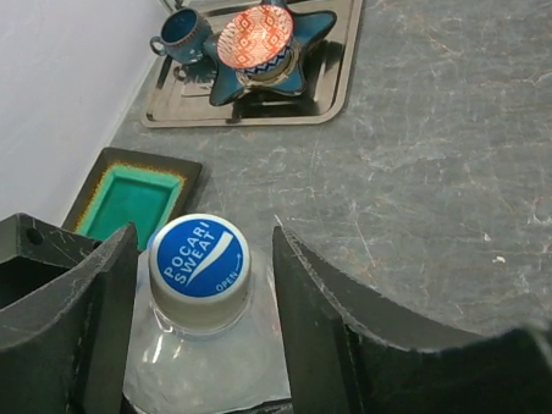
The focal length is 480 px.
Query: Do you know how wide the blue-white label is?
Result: about 2.5 centimetres
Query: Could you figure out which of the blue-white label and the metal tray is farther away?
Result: the metal tray
